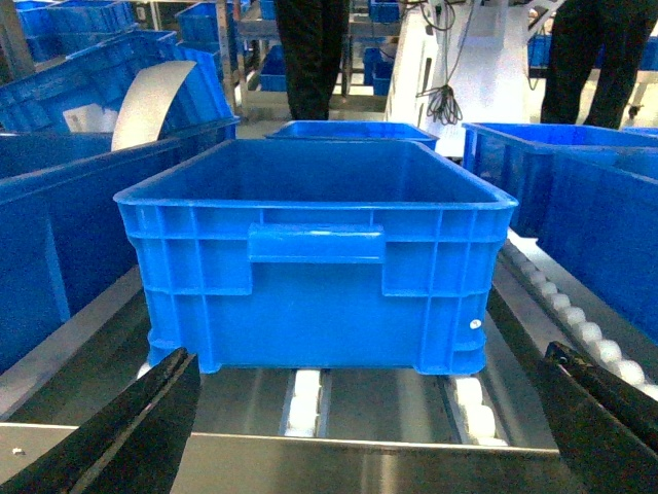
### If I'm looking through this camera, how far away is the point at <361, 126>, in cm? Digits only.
113.6

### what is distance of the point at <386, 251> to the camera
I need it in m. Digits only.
0.332

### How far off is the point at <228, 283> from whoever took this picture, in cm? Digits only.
34.6

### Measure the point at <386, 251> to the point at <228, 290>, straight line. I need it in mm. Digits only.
134

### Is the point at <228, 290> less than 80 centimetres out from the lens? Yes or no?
Yes

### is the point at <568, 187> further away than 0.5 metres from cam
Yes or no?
Yes

